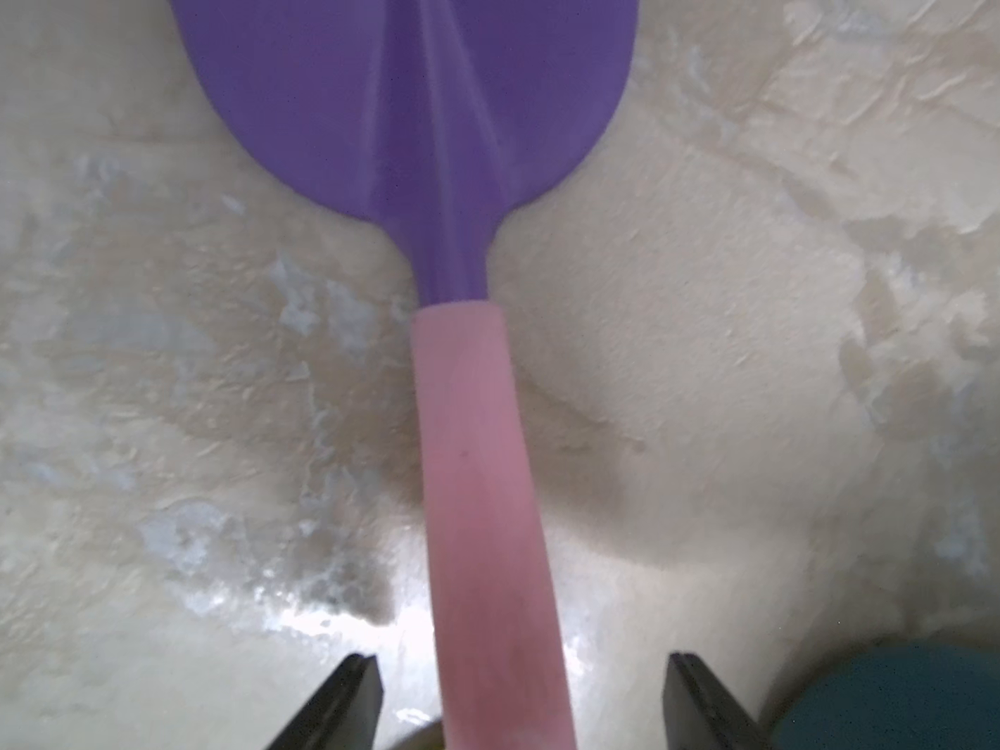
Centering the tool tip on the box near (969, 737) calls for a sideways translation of 8.8 cm to the right.
